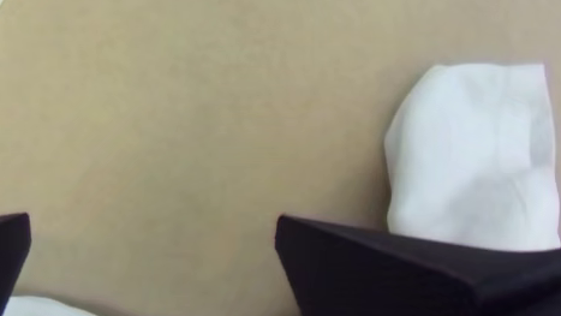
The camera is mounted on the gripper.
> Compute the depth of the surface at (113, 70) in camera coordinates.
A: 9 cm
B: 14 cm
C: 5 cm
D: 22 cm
D: 22 cm
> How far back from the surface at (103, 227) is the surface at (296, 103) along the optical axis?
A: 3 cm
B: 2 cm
A: 3 cm
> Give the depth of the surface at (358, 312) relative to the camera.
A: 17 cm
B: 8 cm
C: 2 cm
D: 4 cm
B: 8 cm
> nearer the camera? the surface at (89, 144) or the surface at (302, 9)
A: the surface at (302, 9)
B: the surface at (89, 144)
B: the surface at (89, 144)
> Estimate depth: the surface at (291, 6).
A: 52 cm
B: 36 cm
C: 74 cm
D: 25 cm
D: 25 cm
